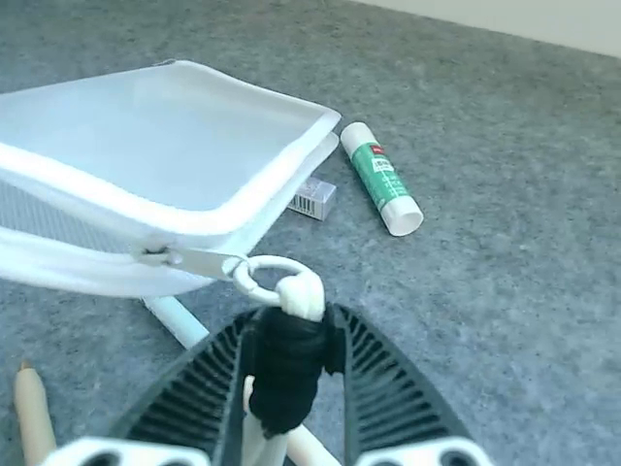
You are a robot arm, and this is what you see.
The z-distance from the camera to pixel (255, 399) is 0.120 meters.
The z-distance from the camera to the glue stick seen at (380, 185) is 0.245 meters.
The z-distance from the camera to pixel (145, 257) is 0.130 meters.
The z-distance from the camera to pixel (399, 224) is 0.234 meters.
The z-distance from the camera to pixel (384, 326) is 0.206 meters.
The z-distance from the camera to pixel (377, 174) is 0.250 meters.
